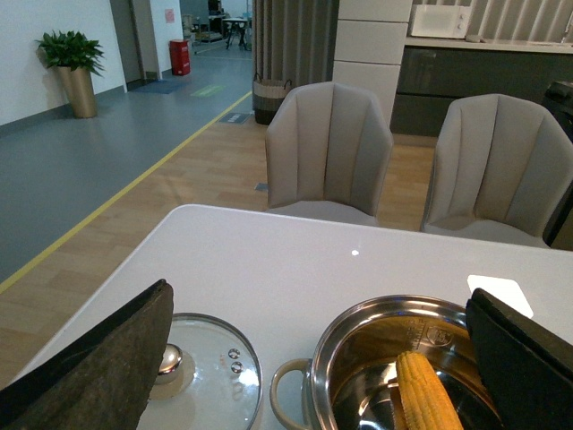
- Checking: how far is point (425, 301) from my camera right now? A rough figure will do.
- Estimated at 40 centimeters.
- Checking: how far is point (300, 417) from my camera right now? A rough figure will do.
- Estimated at 43 centimeters.
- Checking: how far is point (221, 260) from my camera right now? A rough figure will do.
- Estimated at 70 centimeters.
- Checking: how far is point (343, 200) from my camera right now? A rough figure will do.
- Estimated at 150 centimeters.
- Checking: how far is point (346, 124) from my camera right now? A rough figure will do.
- Estimated at 137 centimeters.
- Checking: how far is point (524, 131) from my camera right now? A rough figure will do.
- Estimated at 127 centimeters.
